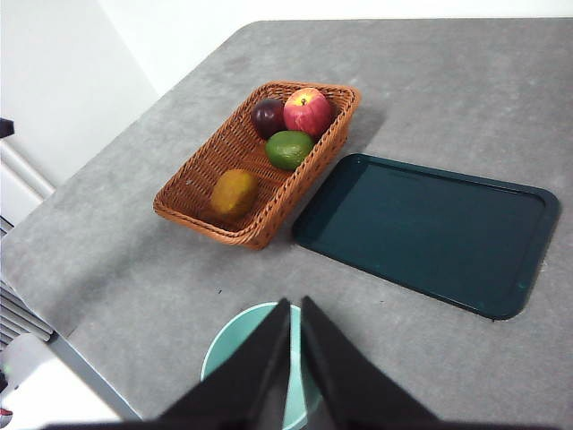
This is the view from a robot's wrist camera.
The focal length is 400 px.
Which one is more distant from the lens: the red apple at pixel (307, 111) or the flat dark green rectangular tray at pixel (428, 231)?
the red apple

I'm trying to figure out if the spot at (96, 146) or the green fruit at pixel (289, 149) is closer to the camera. Which?
the green fruit at pixel (289, 149)

Along the viewing direction, how far away is the spot at (484, 389) (inches)? A rough figure will do. Say it as you would aloud.
thirteen inches

Estimate the distance that separates the flat dark green rectangular tray at pixel (428, 231) and the woven brown wicker basket at pixel (192, 202). [inches] A rough figure will do. Say it as you would aloud.
thirteen inches

If I'm looking through this camera, how far away is the spot at (244, 105) (inches)? A rough figure will do. Say it as you would aloud.
twenty-five inches

distance camera the dark purple fruit at pixel (268, 115)
[inches] A rough figure will do. Say it as you would aloud.
twenty-three inches

the spot at (342, 285) or the small rounded orange-brown fruit at pixel (235, 192) nearer to camera
the spot at (342, 285)

